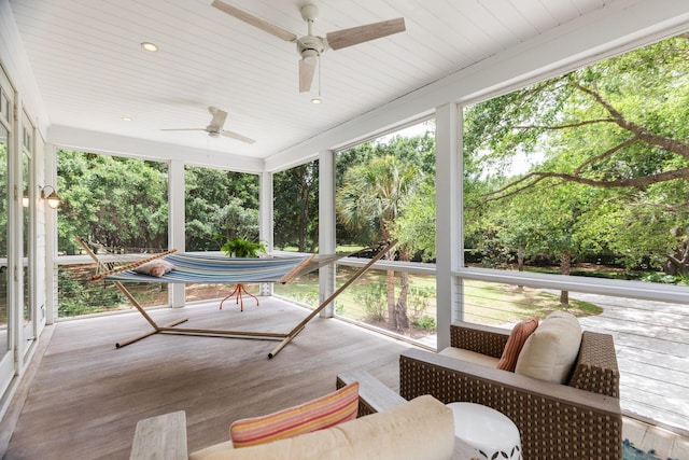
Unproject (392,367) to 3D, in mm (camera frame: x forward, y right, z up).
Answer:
(2809, 408, -1172)

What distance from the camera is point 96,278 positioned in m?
2.83

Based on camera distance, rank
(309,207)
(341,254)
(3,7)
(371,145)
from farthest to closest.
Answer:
(309,207) > (371,145) > (341,254) > (3,7)

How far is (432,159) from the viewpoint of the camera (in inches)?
130

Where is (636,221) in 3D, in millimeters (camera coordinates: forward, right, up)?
(2084, 1845, 54)

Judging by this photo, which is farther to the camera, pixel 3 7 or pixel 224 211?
pixel 224 211

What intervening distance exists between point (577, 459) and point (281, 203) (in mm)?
5328

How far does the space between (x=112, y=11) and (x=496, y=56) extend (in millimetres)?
2719

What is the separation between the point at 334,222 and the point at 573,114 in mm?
2968

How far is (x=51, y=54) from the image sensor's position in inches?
101

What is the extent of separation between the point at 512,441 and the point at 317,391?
1.52m

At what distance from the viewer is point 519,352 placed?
159 centimetres

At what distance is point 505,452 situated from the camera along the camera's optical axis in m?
1.16

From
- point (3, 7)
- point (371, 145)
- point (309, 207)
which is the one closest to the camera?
point (3, 7)

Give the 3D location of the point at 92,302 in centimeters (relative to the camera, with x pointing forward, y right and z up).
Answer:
(457, -350, -100)

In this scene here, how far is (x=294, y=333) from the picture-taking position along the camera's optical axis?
3504mm

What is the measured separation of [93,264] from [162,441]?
4.80 meters

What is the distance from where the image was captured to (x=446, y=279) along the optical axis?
3018 millimetres

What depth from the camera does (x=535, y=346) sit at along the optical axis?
1.42 m

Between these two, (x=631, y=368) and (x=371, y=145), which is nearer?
(x=631, y=368)

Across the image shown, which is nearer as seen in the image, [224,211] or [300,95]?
[300,95]

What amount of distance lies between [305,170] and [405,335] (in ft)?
9.99

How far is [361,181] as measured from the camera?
4180mm
